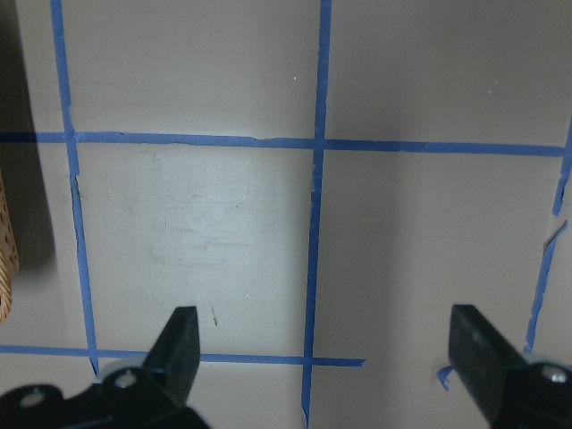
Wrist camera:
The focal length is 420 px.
[INFO] camera-to-spot at pixel (x=214, y=60) distance (millimetres): 383
[INFO] camera-to-spot at pixel (x=29, y=332) distance (millimetres): 461
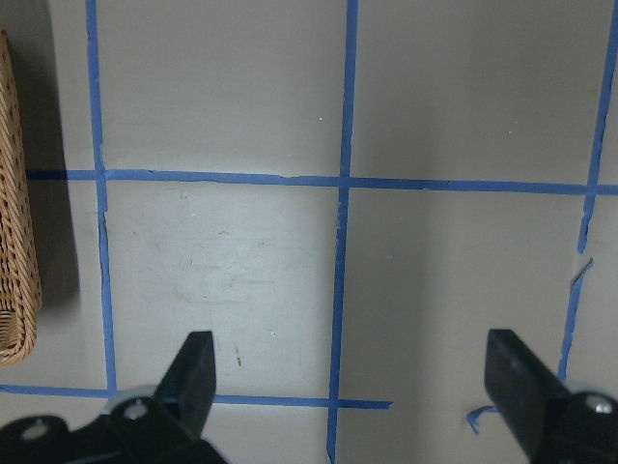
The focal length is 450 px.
[INFO] camera-to-spot at pixel (x=150, y=198) distance (millimetres): 449
[INFO] camera-to-spot at pixel (x=302, y=111) distance (millimetres): 429
